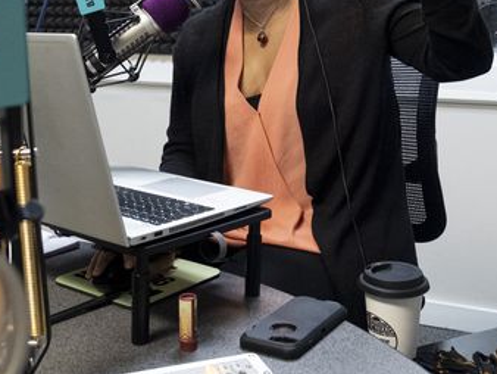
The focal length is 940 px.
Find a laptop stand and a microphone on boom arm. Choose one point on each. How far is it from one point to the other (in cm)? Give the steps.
Laptop stand: at (169, 245), depth: about 118.6 cm
Microphone on boom arm: at (140, 33), depth: about 142.4 cm
Difference across the image: about 28.0 cm
Depth difference = 142.4 - 118.6 = 23.8 cm
Straight-line distance = sqrt(difference across the image^2 + depth difference^2) = sqrt(28.0^2 + 23.8^2) = 36.7 cm
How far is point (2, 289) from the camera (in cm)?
63.3
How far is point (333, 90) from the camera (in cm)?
181.0
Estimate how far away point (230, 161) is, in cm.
185.1
